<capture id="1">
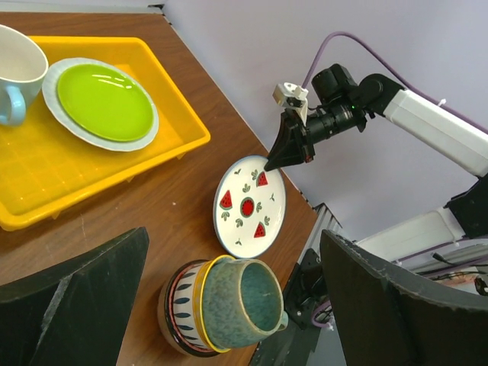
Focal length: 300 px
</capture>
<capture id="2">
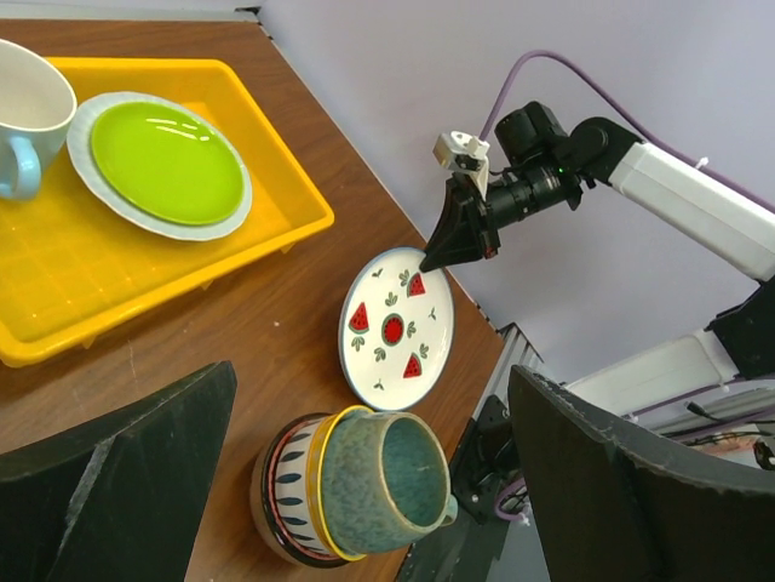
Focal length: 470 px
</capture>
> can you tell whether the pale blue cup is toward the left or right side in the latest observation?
left
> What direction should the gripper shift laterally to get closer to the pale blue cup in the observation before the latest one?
left
